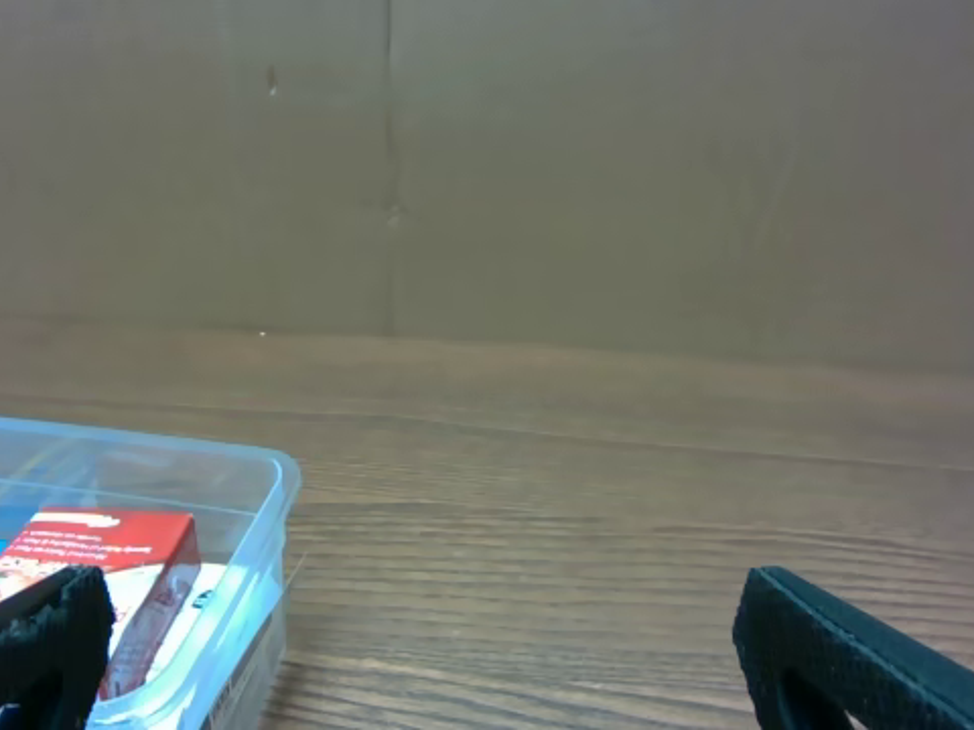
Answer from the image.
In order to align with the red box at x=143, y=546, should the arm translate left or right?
Left.
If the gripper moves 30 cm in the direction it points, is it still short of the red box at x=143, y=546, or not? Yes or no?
No.
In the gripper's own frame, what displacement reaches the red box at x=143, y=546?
11.3 cm left; 11.0 cm down; 14.2 cm forward.
